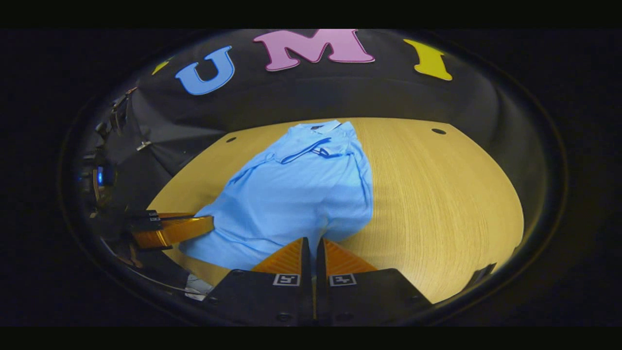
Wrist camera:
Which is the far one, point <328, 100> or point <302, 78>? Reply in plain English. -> For point <328, 100> versus point <302, 78>, the deeper object is point <328, 100>.
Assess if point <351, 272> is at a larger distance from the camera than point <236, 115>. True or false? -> false
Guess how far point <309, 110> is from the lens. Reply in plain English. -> The range from the camera to point <309, 110> is 55.6 cm.
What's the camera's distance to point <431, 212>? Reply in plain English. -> The distance between the lens and point <431, 212> is 18.9 cm.
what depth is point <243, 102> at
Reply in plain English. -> From the lens, point <243, 102> is about 51.8 cm away.
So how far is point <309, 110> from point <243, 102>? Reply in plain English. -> Measured point to point, point <309, 110> and point <243, 102> are 32.3 cm apart.
